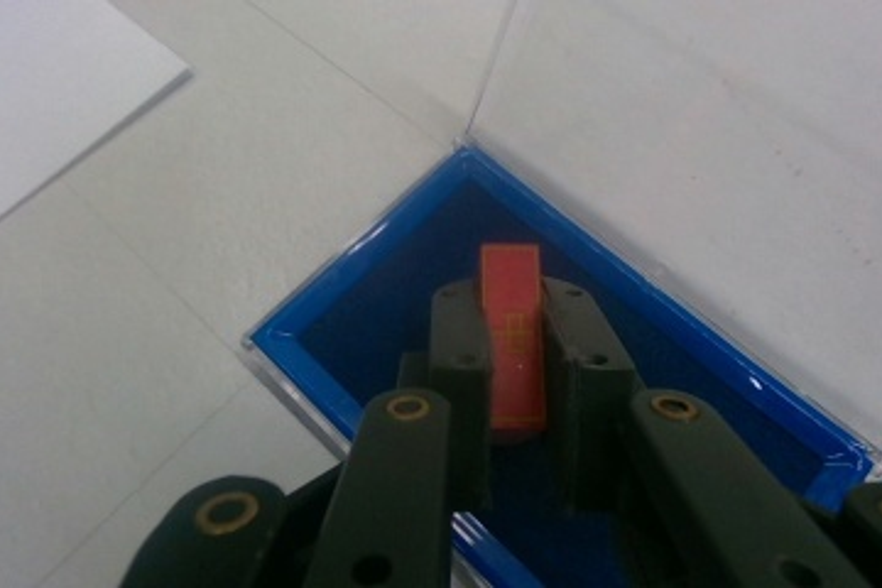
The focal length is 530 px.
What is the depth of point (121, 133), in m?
0.177
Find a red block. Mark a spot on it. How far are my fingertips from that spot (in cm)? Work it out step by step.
Where the fingertips would meet: at (501, 324), depth ≈ 11.2 cm
Red block: at (513, 300), depth ≈ 9.7 cm
Ahead = object depth − fingertip depth = 9.7 − 11.2 = -1.5 cm
Right of the fingertips ≈ 0.1 cm
Down from the fingertips ≈ -0.5 cm
Straight-line distance = √(ahead² + right² + down²) = √((-1.5)² + 0.1² + (-0.5)²) = 1.6 cm
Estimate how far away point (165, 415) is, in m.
0.145
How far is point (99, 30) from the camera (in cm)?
19.2
